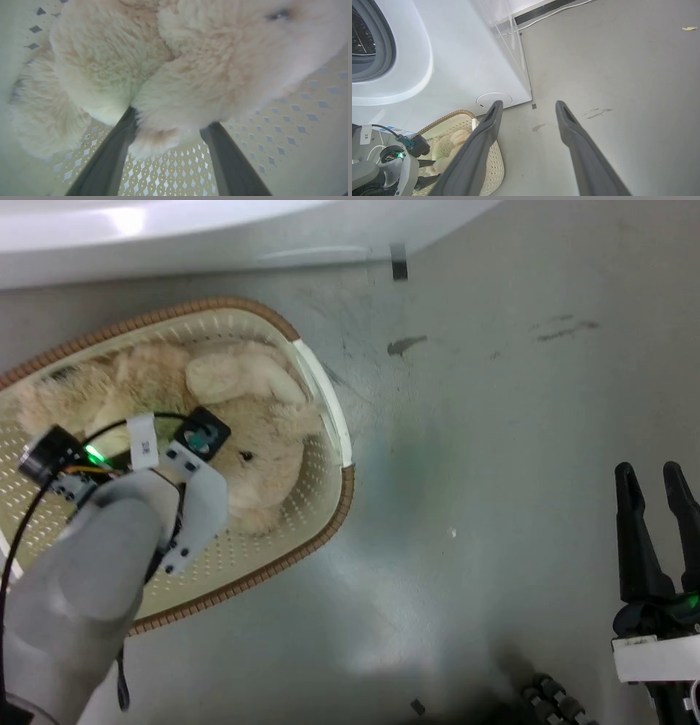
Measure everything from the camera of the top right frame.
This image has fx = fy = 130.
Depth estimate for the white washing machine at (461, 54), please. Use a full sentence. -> From the lens, the white washing machine at (461, 54) is about 10.5 inches away.
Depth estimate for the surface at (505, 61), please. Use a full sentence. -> From the lens, the surface at (505, 61) is about 11.7 inches away.
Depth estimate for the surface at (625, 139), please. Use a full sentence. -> From the lens, the surface at (625, 139) is about 13.8 inches away.
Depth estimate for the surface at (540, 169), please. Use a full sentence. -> From the lens, the surface at (540, 169) is about 15.1 inches away.
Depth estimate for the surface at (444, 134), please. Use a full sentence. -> From the lens, the surface at (444, 134) is about 17.0 inches away.
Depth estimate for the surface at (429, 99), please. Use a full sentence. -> From the lens, the surface at (429, 99) is about 14.7 inches away.
